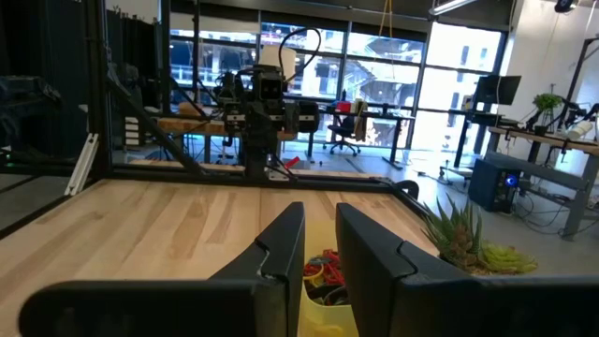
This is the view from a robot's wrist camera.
What is the distance between the camera and the point at column 241, row 22?
Answer:
14.3 ft
i need the depth for the point at column 525, row 62
Answer:
14.1 ft
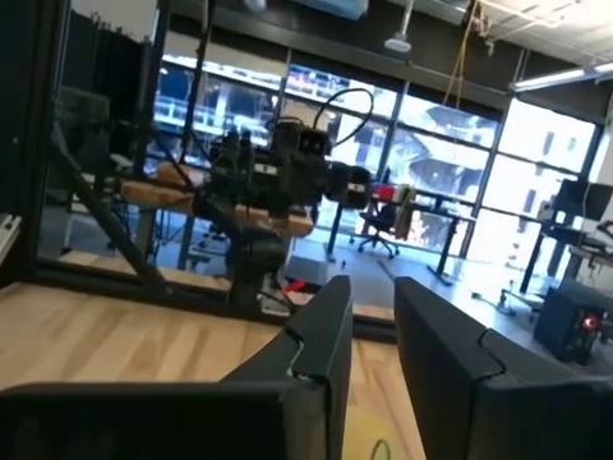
What is the distance between the camera and the point at column 132, row 272?
Answer:
2.6 ft
i need the depth for the point at column 169, row 201
Answer:
5.4 ft
